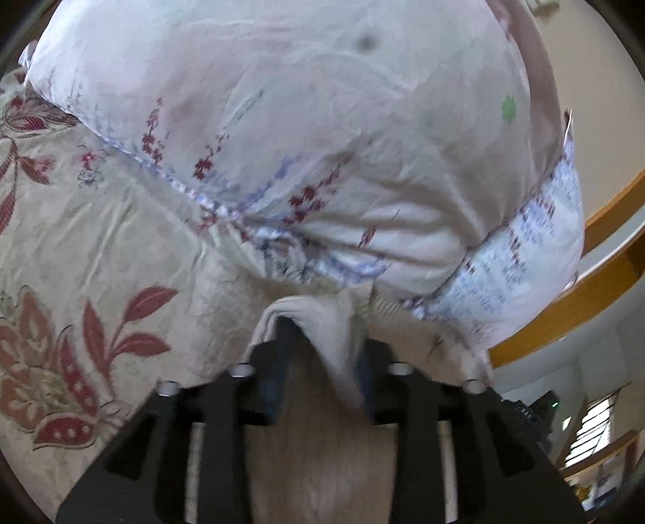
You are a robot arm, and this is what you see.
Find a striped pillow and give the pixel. No striped pillow visible
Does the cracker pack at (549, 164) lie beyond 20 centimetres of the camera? Not in this picture
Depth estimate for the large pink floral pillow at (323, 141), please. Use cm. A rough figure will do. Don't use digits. Twelve centimetres
